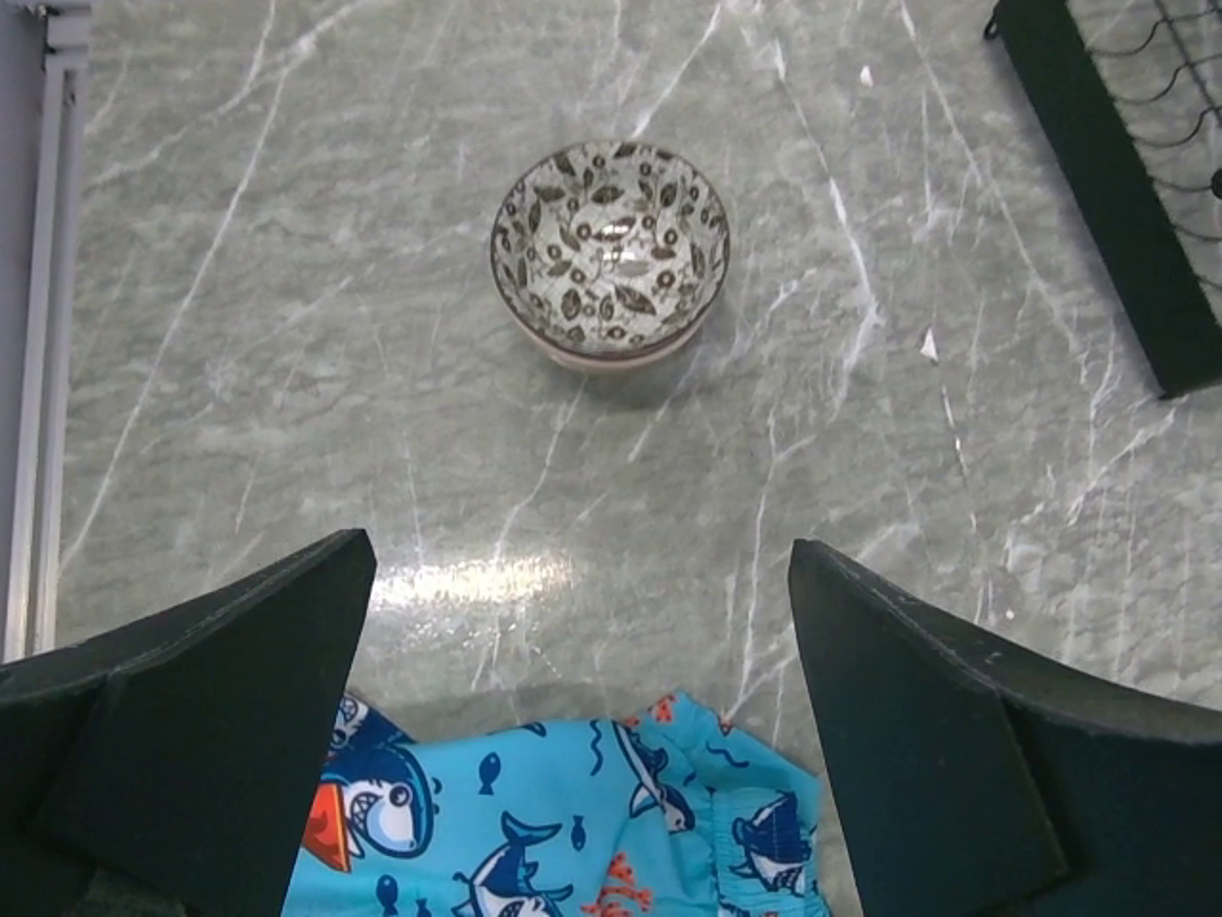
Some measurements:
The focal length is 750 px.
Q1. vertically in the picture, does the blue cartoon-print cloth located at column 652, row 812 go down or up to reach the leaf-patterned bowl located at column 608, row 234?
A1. Up.

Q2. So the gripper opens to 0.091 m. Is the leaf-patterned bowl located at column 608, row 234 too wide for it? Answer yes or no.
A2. Yes.

